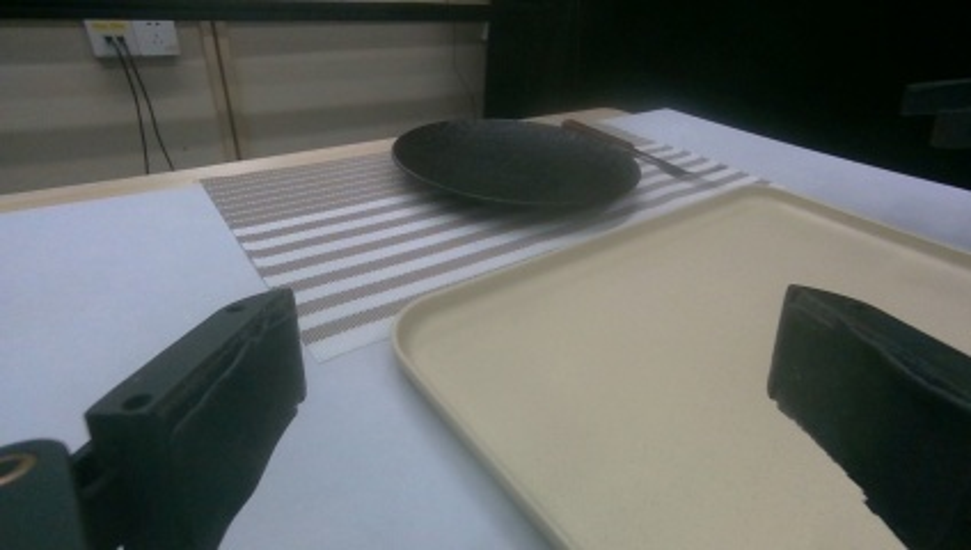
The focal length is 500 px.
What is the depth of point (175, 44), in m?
1.20
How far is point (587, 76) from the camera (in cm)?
151.5
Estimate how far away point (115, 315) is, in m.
0.25
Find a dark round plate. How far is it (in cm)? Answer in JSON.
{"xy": [516, 161], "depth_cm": 45.6}
